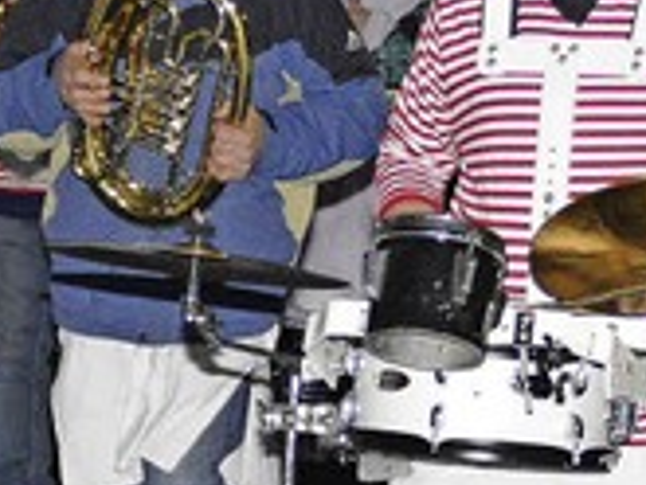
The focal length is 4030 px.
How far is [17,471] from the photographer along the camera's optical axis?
10096 mm

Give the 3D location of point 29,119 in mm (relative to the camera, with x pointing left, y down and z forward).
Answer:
(560, -235, 7682)

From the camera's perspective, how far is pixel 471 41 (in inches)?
255

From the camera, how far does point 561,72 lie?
6.35 meters

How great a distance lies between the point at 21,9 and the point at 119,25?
0.38m

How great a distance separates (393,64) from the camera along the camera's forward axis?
34.0 feet

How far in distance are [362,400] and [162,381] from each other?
1.48m

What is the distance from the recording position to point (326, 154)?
7671mm

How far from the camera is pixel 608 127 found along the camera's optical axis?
6.32 m

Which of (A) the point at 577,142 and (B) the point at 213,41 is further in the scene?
(B) the point at 213,41

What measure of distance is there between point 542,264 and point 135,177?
1796 mm

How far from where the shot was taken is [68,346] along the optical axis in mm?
7747

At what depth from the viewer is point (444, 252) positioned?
6.04 meters

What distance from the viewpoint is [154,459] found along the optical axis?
771 cm

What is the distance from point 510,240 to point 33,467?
3.91 meters

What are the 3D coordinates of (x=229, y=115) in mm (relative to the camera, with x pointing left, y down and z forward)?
(175, -237, 7492)

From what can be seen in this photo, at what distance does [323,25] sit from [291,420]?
64.5 inches

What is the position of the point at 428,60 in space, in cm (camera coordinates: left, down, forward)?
(-17, -30, 661)

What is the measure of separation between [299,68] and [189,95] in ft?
0.85
